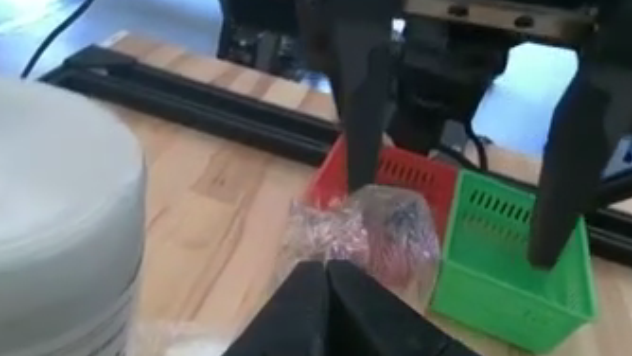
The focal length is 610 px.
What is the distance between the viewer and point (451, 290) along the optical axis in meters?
0.462

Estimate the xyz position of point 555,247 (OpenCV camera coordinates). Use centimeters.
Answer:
(6.1, 1.8, 16.0)

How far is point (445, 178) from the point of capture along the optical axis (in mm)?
574

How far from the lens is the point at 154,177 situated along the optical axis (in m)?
0.552

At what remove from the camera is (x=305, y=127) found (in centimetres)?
66.6

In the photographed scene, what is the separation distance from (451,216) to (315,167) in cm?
17.8

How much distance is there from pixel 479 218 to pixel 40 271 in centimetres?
48.8

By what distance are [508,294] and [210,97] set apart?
386 millimetres

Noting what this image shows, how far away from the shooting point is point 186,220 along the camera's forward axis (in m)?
0.509

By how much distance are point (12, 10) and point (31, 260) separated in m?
3.257

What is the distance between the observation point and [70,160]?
173mm

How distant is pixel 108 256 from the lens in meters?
0.161

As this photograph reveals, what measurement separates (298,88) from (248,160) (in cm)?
18.7

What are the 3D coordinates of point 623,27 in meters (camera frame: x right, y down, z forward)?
(0.079, -0.039, 0.163)

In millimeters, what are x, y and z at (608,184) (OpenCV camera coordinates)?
(269, 6, 584)

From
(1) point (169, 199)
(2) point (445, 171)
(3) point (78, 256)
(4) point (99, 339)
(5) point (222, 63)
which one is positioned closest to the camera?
(3) point (78, 256)

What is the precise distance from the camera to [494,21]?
0.195 m

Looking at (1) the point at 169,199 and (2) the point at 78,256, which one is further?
(1) the point at 169,199

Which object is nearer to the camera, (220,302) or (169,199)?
(220,302)

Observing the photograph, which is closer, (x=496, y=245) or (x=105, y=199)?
(x=105, y=199)

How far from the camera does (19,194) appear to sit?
15.5 centimetres

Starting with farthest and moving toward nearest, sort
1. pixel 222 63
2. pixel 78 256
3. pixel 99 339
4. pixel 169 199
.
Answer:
pixel 222 63 → pixel 169 199 → pixel 99 339 → pixel 78 256

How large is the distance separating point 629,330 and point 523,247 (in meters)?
0.108
